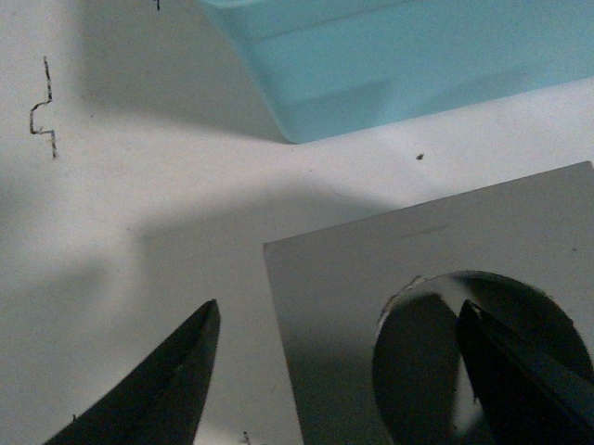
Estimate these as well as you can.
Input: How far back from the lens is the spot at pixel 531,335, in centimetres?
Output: About 9.9 cm.
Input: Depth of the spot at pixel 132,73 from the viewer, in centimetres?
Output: About 21.9 cm.
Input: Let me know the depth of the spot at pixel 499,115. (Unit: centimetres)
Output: About 18.5 cm.
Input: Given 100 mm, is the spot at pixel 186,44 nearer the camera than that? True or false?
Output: False.
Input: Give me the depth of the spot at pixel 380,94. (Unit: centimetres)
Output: About 15.7 cm.
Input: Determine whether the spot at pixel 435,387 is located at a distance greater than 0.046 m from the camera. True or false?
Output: True.
